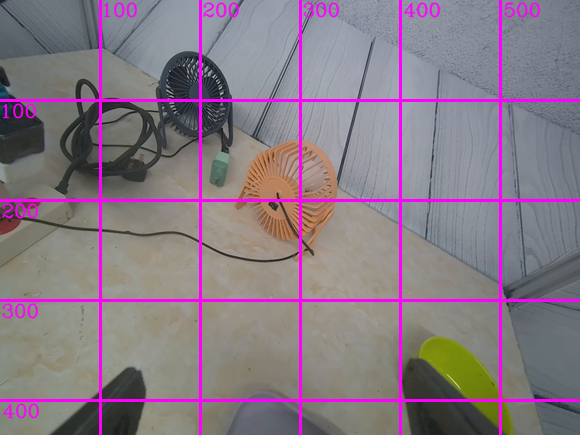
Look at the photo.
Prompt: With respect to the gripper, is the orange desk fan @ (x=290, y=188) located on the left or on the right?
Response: right

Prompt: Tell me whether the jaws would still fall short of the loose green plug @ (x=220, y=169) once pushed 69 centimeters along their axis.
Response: no

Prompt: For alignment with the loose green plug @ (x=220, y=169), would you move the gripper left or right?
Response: left

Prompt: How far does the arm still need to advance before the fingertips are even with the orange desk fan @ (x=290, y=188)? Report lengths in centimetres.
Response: about 26.0 centimeters

